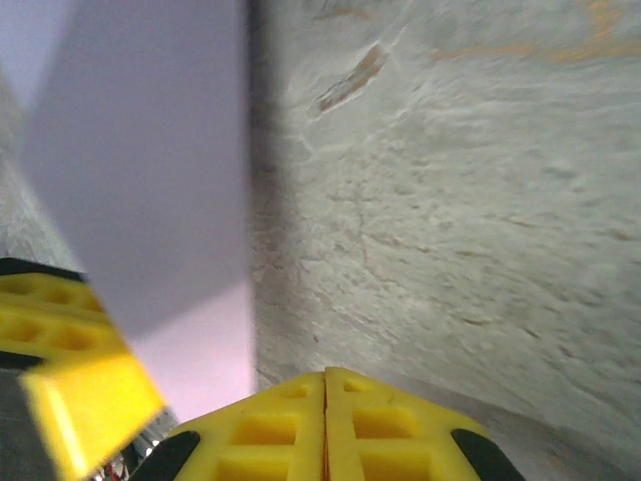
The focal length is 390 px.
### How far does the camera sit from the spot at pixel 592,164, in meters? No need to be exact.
0.07m

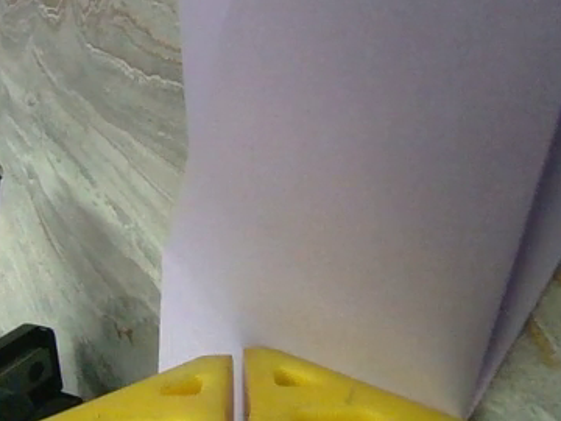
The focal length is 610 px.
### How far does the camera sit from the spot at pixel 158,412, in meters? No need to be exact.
0.07m

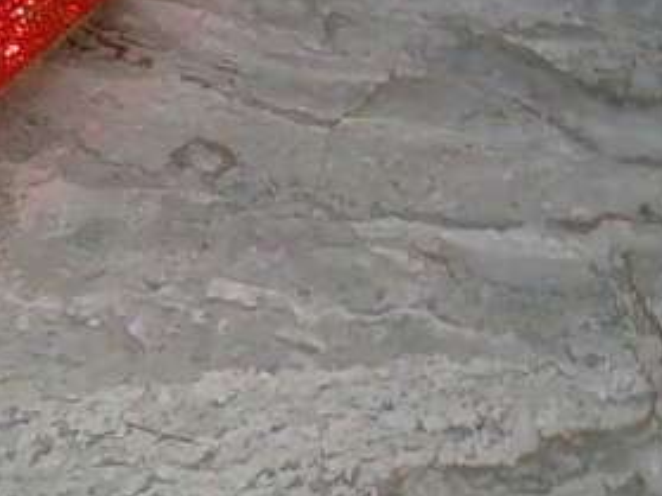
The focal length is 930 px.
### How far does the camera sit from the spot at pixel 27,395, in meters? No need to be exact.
0.17m

